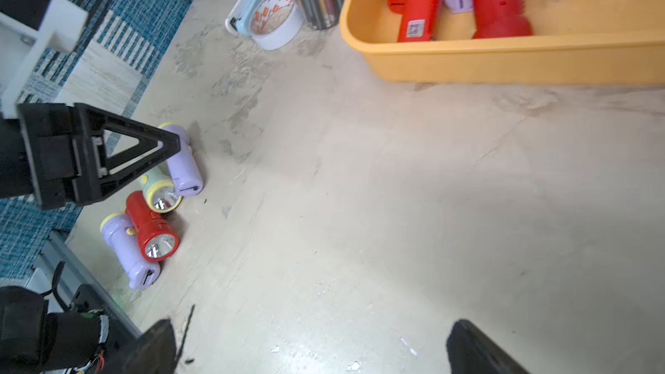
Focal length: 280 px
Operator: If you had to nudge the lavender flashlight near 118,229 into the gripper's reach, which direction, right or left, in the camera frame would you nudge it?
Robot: Right
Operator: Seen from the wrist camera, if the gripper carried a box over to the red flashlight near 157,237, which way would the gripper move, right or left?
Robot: Left
